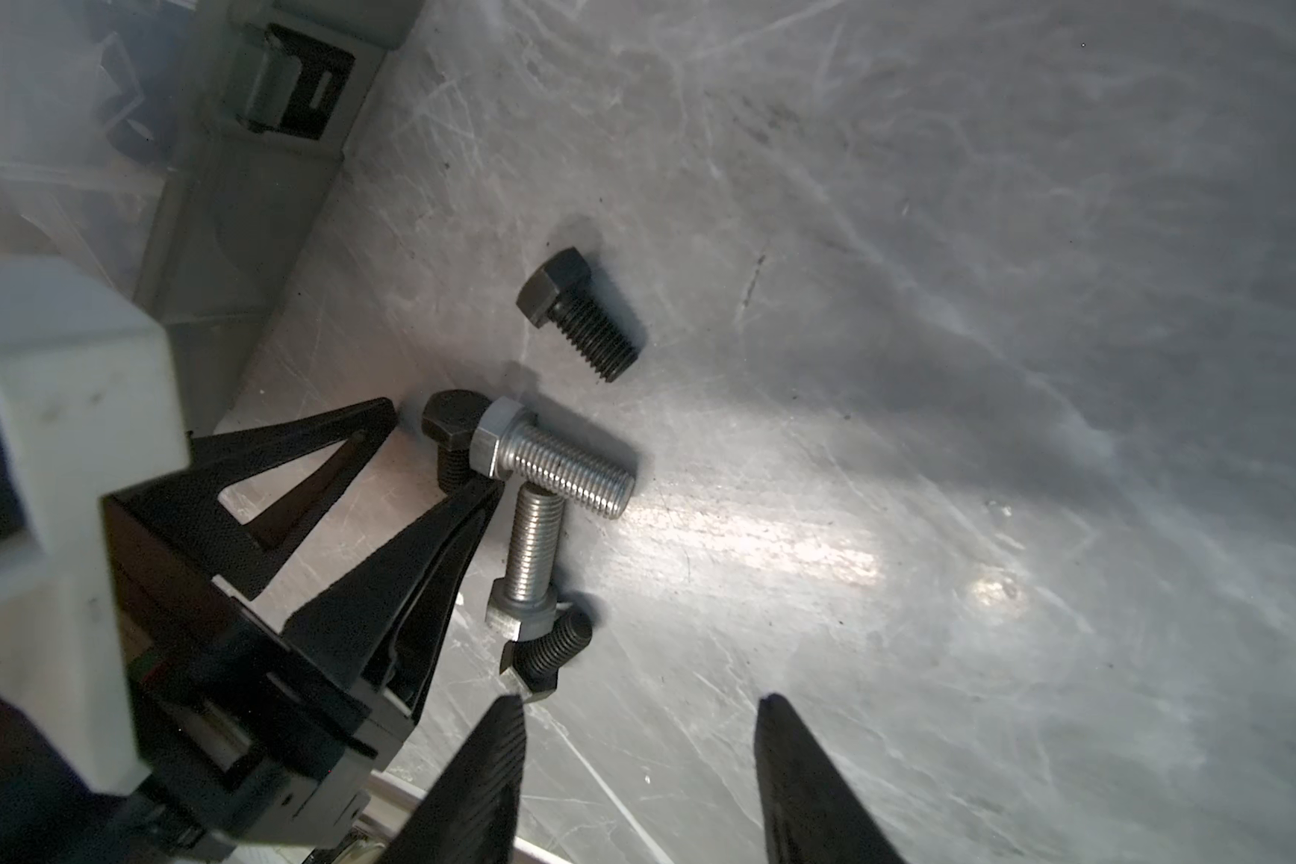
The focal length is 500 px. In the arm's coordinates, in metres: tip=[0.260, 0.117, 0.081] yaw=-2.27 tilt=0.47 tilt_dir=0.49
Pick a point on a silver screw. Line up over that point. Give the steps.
Silver screw: pixel (513, 446)
Where the gripper would land: (731, 546)
Offset right in the picture ≈ -0.065 m
Offset up in the picture ≈ 0.028 m
Picture right, in the arm's axes = (cos(yaw), sin(yaw)) = (cos(-2.27), sin(-2.27)) = (-0.644, -0.765)
Picture up, in the arm's axes = (-sin(yaw), cos(yaw)) = (0.765, -0.644)
Move = offset right × picture right + offset up × picture up = -0.065 × (-0.644, -0.765) + 0.028 × (0.765, -0.644) = (0.063, 0.032) m
Goal = tip + move = (0.260, 0.117) + (0.063, 0.032) = (0.323, 0.149) m
Length of the move = √(0.063² + 0.032²) = 0.071 m
Lined up to begin with (within 0.02 m)? 0.071 ≥ 0.02, so no
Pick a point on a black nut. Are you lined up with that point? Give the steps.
Black nut: pixel (563, 275)
Where the gripper would land: (731, 546)
Offset right in the picture ≈ -0.044 m
Offset up in the picture ≈ 0.075 m
Picture right, in the arm's axes = (cos(yaw), sin(yaw)) = (cos(-2.27), sin(-2.27)) = (-0.644, -0.765)
Picture up, in the arm's axes = (-sin(yaw), cos(yaw)) = (0.765, -0.644)
Move = offset right × picture right + offset up × picture up = -0.044 × (-0.644, -0.765) + 0.075 × (0.765, -0.644) = (0.086, -0.015) m
Goal = tip + move = (0.260, 0.117) + (0.086, -0.015) = (0.346, 0.102) m
Length of the move = √(0.086² + (-0.015)²) = 0.087 m
Lined up (within 0.02 m)? 0.087 ≥ 0.02, so no
